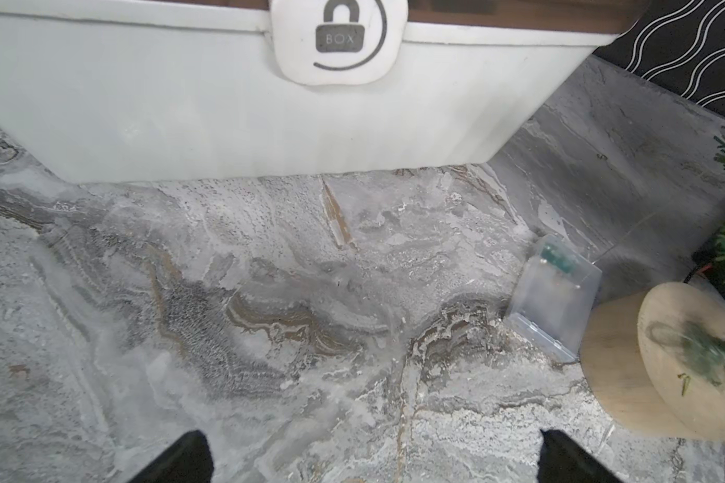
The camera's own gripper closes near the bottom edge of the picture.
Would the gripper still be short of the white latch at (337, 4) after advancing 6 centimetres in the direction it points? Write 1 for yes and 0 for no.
1

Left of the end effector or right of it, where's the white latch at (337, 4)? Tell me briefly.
The white latch at (337, 4)? left.

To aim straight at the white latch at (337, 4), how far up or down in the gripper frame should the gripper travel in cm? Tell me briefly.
Go 10.7 centimetres up.

